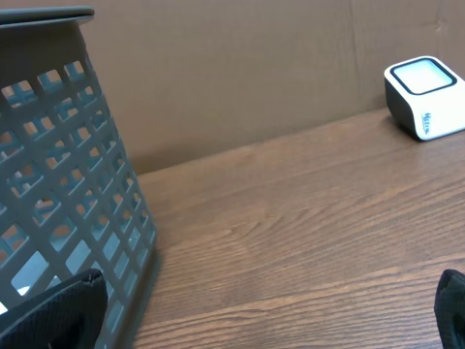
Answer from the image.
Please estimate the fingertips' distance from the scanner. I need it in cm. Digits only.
44.2
